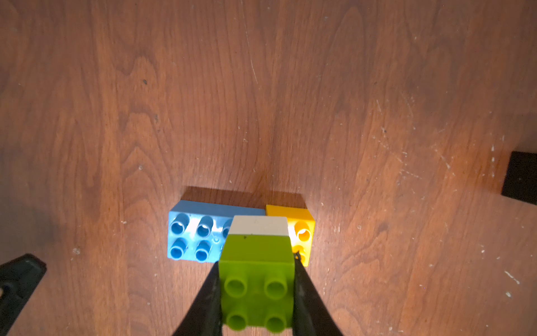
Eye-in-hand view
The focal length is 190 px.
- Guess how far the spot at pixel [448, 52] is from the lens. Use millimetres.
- 127 mm.
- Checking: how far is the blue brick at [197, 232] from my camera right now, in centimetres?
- 11.9 cm.
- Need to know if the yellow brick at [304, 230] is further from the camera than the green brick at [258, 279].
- Yes.
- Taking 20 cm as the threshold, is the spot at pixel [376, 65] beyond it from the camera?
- No.
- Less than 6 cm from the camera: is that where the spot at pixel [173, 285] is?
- No.
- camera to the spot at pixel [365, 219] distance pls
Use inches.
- 5.7 in.
